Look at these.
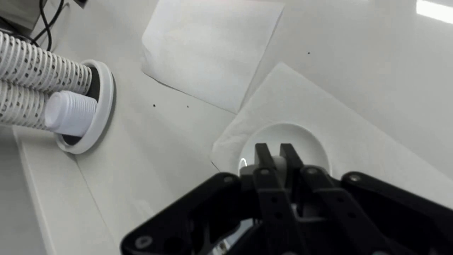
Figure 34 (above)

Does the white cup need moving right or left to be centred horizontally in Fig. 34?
right
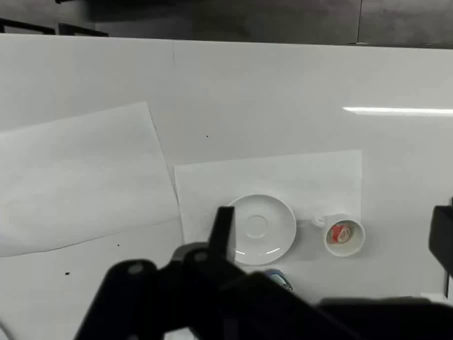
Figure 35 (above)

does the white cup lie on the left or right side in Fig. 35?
right
